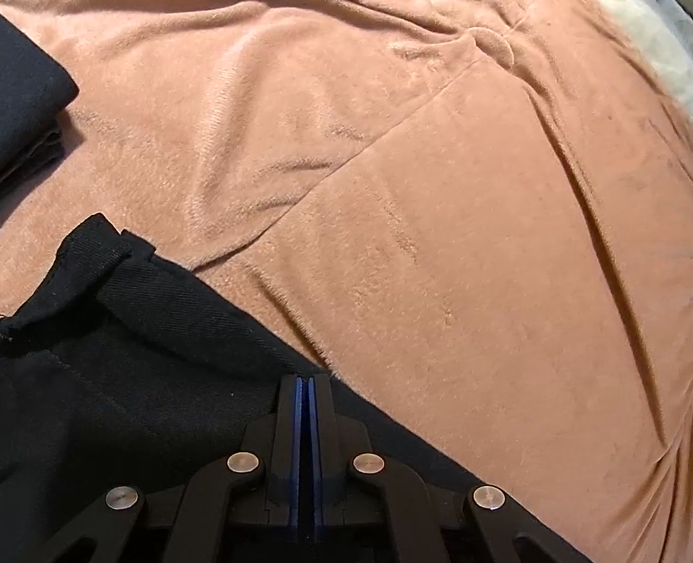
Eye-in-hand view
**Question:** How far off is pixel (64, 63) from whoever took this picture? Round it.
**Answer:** 16 centimeters

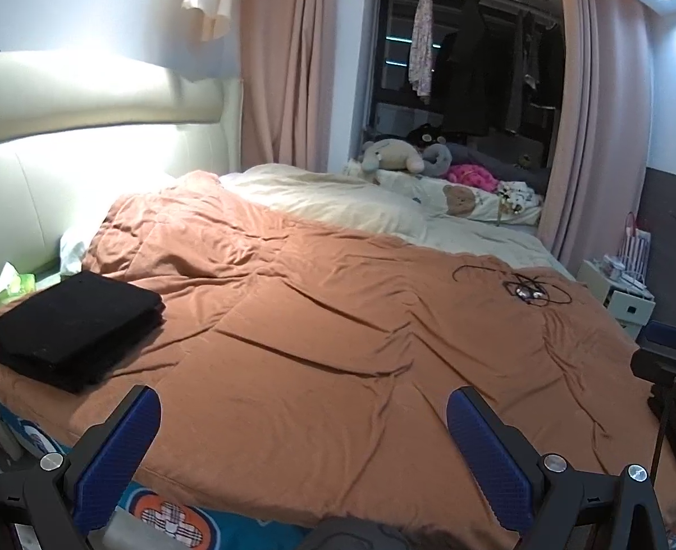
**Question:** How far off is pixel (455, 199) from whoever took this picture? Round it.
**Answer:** 188 centimeters

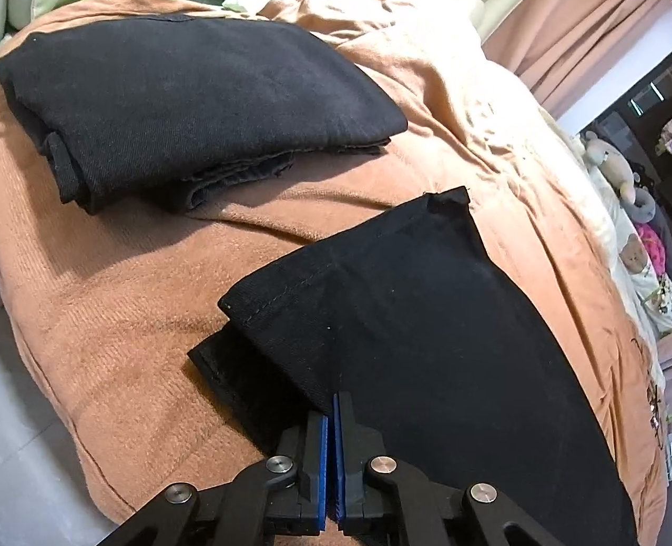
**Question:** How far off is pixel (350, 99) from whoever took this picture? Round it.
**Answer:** 25 centimeters

